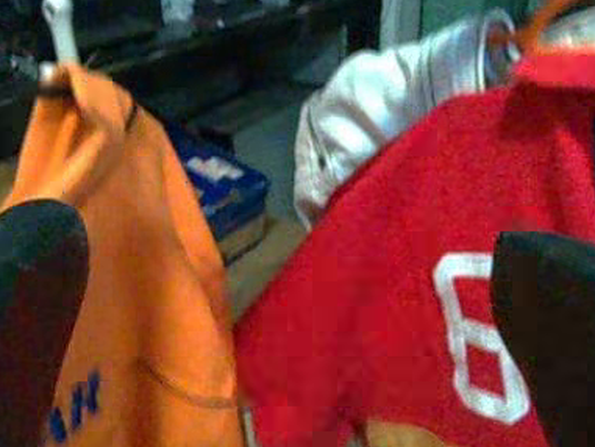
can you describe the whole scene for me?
an orange garment with dark lettering hangs on the left, and a red one with white markings hangs on the right, with something pale and silvery behind it. there's a blue box in the background along with some dark shelving or clutter. a dark gripper finger pokes in from each side, and the image is fairly blurry.
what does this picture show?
a blurry close-up of an orange garment and a red one hanging up, with dark gripper fingers at the sides.
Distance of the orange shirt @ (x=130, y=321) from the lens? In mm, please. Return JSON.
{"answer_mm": 351}
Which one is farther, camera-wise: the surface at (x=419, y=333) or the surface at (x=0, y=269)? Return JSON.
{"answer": "surface at (x=419, y=333)"}
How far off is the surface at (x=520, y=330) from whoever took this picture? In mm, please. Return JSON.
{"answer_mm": 100}
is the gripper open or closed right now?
it's open
